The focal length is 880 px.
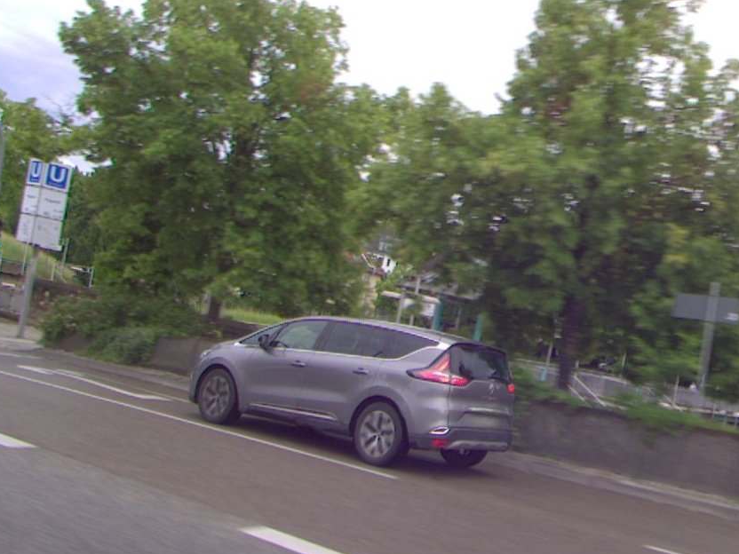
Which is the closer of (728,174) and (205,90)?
(728,174)

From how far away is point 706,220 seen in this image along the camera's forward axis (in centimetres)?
1446

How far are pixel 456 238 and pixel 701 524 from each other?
7.19m

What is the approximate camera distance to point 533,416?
33.7 ft

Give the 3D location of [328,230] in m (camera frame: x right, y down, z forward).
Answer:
(-0.82, -0.95, 19.70)

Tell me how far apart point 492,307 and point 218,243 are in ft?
22.4

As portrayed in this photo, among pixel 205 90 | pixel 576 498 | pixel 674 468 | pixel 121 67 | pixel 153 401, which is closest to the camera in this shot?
pixel 576 498

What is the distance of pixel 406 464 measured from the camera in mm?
9911

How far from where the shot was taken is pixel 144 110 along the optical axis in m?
23.0

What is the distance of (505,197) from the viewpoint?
1319 centimetres

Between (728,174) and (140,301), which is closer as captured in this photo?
(728,174)

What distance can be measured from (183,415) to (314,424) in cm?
246

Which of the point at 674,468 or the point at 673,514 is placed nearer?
the point at 673,514

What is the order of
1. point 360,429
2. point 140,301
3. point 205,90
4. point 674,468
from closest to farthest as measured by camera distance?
1. point 360,429
2. point 674,468
3. point 205,90
4. point 140,301

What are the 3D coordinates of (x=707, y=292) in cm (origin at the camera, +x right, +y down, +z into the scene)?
(565, 21, 1402)

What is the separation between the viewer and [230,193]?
2057 centimetres

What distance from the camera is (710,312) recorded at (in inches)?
469

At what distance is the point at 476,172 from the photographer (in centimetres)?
1312

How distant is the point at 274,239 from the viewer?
768 inches

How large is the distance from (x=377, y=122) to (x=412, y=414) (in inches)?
430

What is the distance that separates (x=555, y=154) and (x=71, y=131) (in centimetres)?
1084

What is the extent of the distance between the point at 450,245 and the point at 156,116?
24.6 feet

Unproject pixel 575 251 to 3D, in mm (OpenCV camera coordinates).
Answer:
(3522, -431, 14760)
